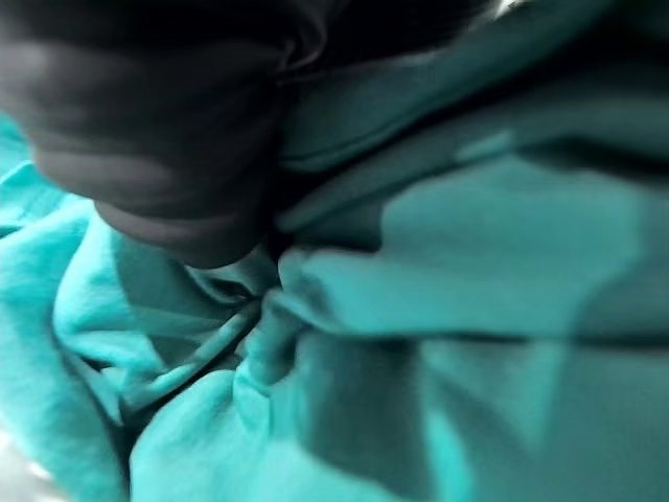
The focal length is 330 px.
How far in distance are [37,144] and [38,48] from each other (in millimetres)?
21

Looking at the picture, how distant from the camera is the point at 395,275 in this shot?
0.230 ft

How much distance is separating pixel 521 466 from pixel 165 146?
0.103m

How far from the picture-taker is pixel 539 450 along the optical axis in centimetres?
6.2

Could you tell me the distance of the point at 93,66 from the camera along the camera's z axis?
74 mm

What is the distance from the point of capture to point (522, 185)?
0.190 feet

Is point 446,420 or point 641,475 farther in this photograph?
point 446,420

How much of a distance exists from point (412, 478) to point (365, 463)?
1.1 centimetres

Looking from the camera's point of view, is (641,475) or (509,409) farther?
(509,409)

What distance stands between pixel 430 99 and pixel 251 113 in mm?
38

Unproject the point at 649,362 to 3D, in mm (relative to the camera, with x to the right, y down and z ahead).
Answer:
(53, 15, 53)

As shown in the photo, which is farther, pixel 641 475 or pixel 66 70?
pixel 66 70

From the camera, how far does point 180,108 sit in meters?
0.082

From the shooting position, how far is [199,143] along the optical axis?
0.071 meters

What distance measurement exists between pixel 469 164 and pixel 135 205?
0.075m

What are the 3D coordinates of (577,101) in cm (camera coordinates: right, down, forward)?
(4.1, -2.6, 5.2)

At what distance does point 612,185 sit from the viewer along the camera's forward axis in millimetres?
52

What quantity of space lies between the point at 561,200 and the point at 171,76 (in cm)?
8.5

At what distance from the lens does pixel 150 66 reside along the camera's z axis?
76mm

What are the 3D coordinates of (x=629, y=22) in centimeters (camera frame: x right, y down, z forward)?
(4.6, -3.6, 4.7)

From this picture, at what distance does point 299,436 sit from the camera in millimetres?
79
